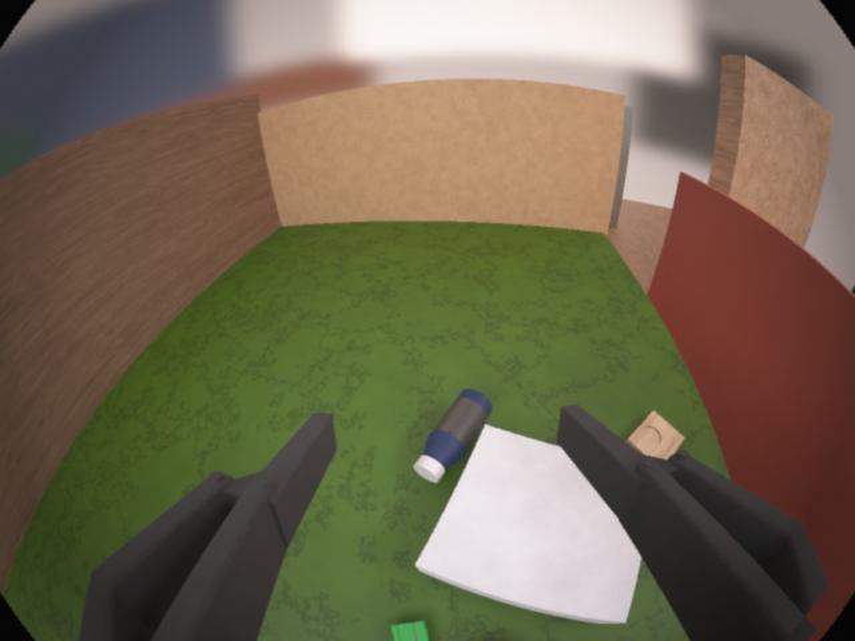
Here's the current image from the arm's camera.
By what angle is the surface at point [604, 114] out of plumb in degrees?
0
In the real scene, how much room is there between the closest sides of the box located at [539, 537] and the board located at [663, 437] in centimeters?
3.9
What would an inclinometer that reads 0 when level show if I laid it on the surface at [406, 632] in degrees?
0
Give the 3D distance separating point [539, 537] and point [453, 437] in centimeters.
13.3
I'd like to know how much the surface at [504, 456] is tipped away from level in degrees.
0
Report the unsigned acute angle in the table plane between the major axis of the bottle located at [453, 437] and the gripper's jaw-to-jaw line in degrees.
56
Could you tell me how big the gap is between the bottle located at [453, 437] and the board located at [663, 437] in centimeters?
17.4
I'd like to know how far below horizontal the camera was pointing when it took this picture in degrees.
38
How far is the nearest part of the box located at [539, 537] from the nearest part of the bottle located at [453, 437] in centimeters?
0.8
